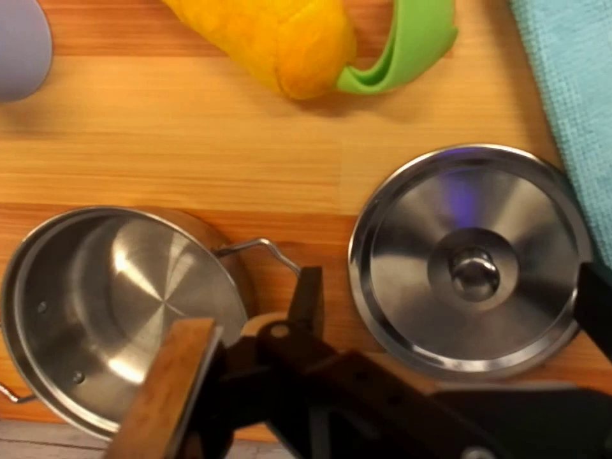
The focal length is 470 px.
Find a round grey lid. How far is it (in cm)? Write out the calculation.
Pixel: (411, 294)
Endpoints: (350, 274), (593, 251)
Apparent size = √((593 − 350)² + (274 − 251)²) = 244 px
True size ≈ 9.5 cm
Distance = focal length × true size / apparent size = 470 × 9.5 / 244 = 18.3 cm
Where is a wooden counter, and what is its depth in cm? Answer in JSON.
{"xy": [252, 153], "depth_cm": 19.0}
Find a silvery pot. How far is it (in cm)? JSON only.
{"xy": [125, 306], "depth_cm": 21.3}
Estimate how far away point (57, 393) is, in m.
0.196
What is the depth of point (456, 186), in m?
0.181
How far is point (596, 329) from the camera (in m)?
0.142
